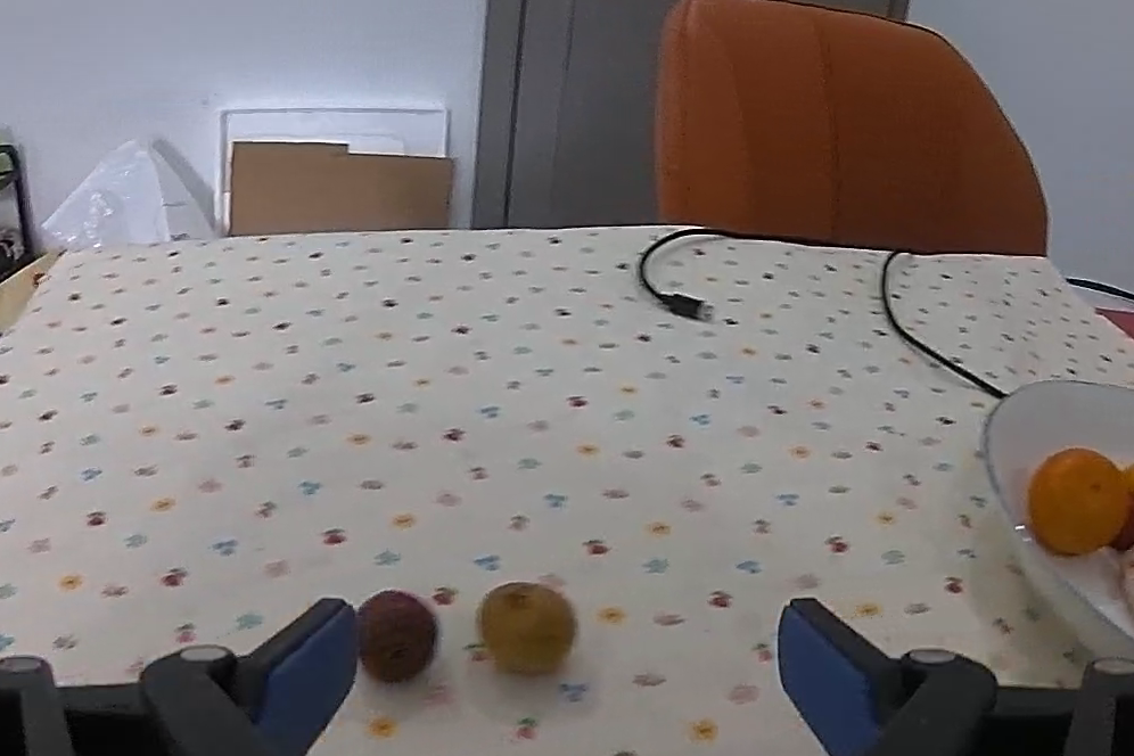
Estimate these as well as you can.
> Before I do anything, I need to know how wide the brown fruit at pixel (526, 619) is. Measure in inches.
I'd say 1 in.
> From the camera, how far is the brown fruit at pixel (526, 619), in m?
About 0.23 m from the camera.
